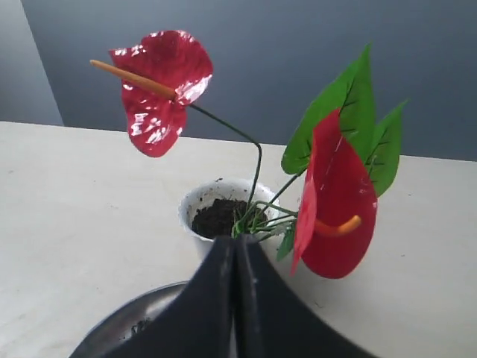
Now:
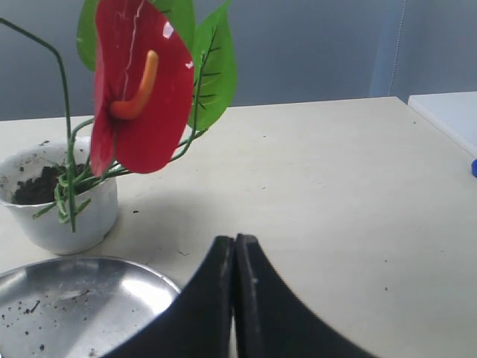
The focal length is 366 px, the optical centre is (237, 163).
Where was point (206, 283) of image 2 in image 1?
on the gripper
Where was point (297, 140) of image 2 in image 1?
[444, 208]
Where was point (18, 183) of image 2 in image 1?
[197, 210]
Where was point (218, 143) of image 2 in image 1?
hidden
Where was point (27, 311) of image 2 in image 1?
hidden
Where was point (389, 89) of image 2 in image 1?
out of view
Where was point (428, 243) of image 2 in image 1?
out of view
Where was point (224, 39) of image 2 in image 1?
[395, 135]
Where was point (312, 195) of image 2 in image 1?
[453, 276]
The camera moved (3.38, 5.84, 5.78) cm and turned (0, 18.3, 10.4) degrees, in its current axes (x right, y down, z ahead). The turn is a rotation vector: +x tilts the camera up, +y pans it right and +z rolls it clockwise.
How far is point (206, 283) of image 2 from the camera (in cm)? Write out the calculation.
Match in image 1: it moves with the camera, so can't triangulate
Estimated depth ≈ 8.6 cm
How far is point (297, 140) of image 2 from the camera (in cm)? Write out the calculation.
Match in image 1: (444, 208)
Lens distortion: small
Corrected for the turn = (444, 208) rotated by (0, -18.3, -10.4) degrees = (314, 179)
Parallax in y = 179 - 140 = 39 px
Pixels from centre = 179 - 163 = 16 px
Depth = (focal length × move down - pixels from centre × move ahead) / parallax = (366 × 5.84 - 16 × 5.78) / 39 = (2137.44 - 92.48) / 39 = 2044.96 / 39 = 52.4 cm
